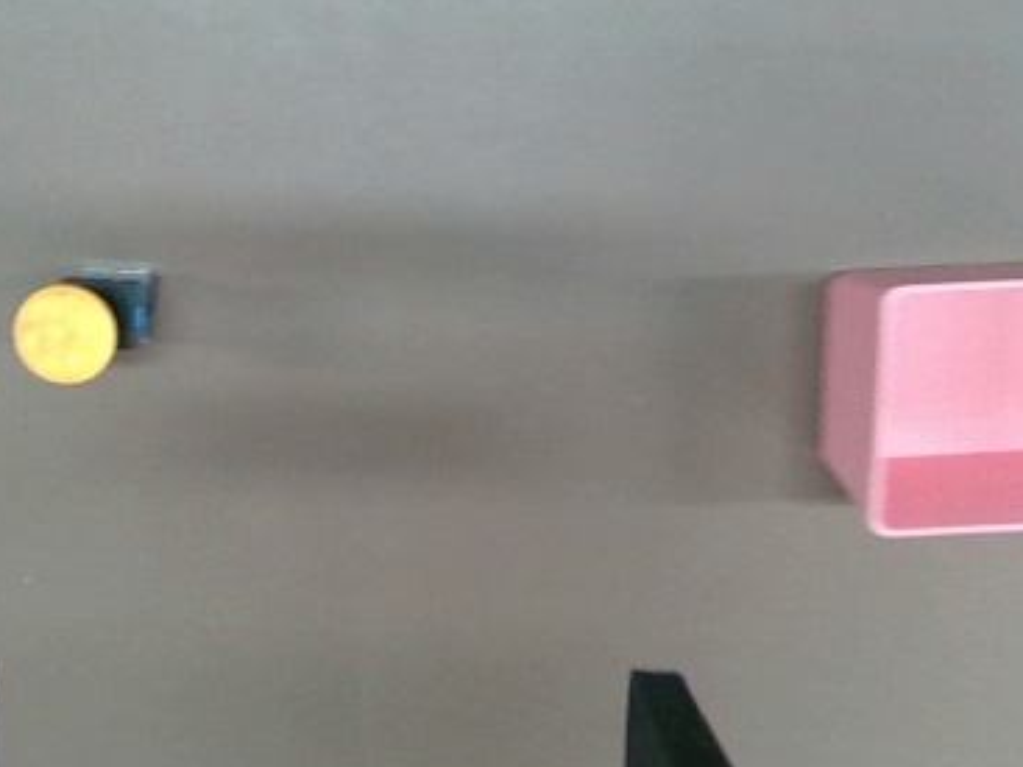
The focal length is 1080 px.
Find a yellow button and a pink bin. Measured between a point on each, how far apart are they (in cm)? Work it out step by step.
Yellow button: pixel (65, 327), depth ≈ 41.6 cm
Pink bin: pixel (1002, 397), depth ≈ 51.6 cm
Gap across the image ≈ 42.1 cm
Depth gap = 51.6 − 41.6 = 10.0 cm
Total distance = √(gap across the image² + depth gap²) = √(42.1² + 10.0²) = 43.3 cm
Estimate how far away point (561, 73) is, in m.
0.48
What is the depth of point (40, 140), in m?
0.48
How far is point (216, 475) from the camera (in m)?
0.51
